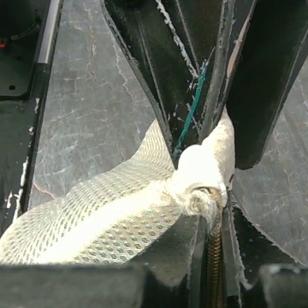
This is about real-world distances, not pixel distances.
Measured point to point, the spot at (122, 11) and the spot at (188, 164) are 71 mm apart.
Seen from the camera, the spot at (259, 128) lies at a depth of 170 mm.
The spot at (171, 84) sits 147 mm from the camera.
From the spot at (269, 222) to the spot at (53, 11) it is 355 mm.
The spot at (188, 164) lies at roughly 131 mm from the camera.
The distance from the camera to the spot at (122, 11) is 155 mm.
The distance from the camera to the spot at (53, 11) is 473 mm.
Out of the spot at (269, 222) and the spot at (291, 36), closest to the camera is the spot at (291, 36).
